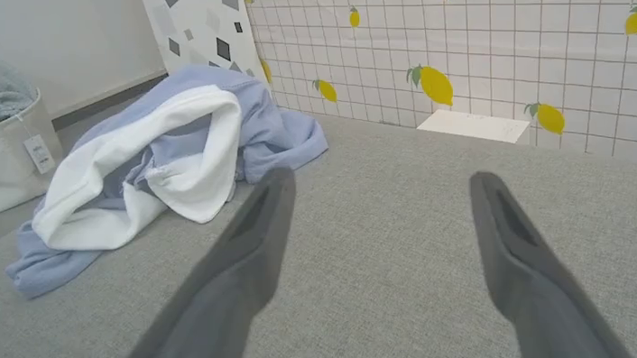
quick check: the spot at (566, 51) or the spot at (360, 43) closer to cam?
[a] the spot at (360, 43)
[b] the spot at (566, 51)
[b] the spot at (566, 51)
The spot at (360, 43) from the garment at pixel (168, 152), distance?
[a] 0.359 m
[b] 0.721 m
[b] 0.721 m
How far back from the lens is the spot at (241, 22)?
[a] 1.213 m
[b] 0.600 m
[a] 1.213 m
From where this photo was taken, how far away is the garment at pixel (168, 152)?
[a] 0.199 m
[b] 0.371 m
[b] 0.371 m
